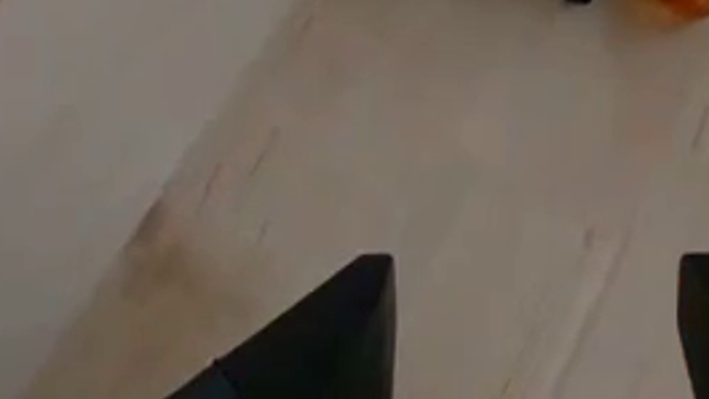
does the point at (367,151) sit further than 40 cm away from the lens Nope
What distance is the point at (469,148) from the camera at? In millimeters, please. 197
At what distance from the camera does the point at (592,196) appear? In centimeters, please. 20.2
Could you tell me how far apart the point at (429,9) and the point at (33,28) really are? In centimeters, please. 8.4
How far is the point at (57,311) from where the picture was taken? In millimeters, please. 174
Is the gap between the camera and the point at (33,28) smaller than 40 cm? Yep
